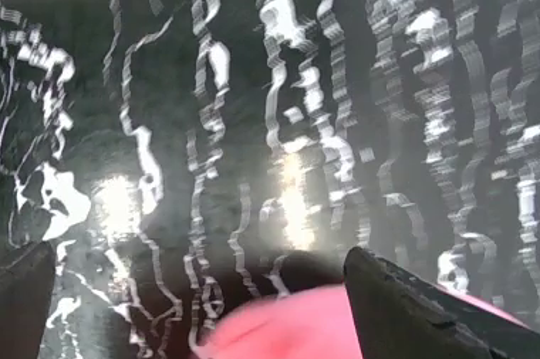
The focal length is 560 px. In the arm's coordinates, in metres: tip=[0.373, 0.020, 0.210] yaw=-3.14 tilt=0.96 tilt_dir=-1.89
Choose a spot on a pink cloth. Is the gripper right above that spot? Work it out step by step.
Pink cloth: at (272, 355)
Going straight down, the gripper lands at: (68, 225)
Offset right in the picture ~ 0.137 m
Offset up in the picture ~ -0.088 m
Picture right, in the arm's axes = (cos(yaw), sin(yaw)) = (cos(-3.14), sin(-3.14)) = (-1.000, -0.002)
Picture up, in the arm's axes = (-sin(yaw), cos(yaw)) = (0.002, -1.000)
Move = offset right * picture right + offset up * picture up = 0.137 * (-1.000, -0.002) + (-0.088) * (0.002, -1.000) = (-0.137, 0.088) m
Goal = tip + move = (0.373, 0.020) + (-0.137, 0.088) = (0.236, 0.108) m
Length of the move = sqrt((-0.137)**2 + 0.088**2) = 0.163 m
Lined up (within 0.02 m)? 0.163 >= 0.02, so no
